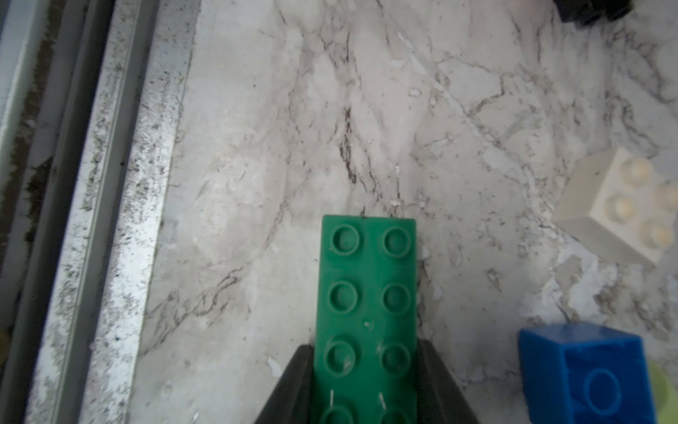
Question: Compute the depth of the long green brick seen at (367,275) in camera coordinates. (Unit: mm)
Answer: 86 mm

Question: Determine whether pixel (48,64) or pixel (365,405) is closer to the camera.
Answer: pixel (365,405)

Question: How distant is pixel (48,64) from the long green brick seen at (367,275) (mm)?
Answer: 147 mm

